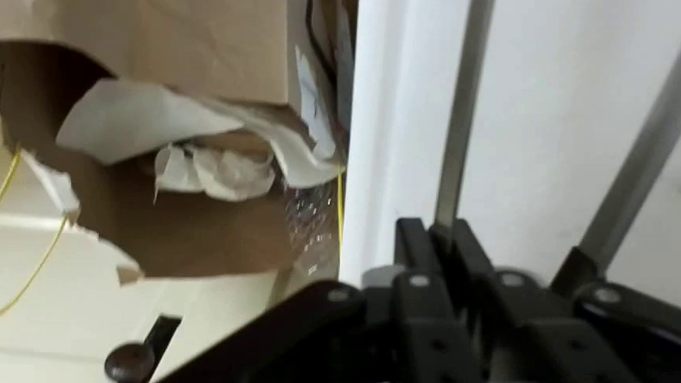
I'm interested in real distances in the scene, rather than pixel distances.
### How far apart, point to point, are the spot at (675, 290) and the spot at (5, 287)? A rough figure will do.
approx. 0.83 m

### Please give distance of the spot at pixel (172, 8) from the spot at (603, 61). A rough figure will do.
approx. 0.30 m

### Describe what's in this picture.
A dark gripper is next to a white panel with grey metal strips, and beside it is a torn brown cardboard box holding crumpled paper and clear plastic, with a thin yellow cord nearby.

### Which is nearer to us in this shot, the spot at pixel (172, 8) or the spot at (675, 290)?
the spot at (675, 290)

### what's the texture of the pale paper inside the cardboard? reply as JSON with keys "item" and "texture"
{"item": "pale paper", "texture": "crumpled"}

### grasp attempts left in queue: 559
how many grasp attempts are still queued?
559 grasp attempts

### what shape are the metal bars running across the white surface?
long, straight and narrow

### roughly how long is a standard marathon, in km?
about 42.2 km

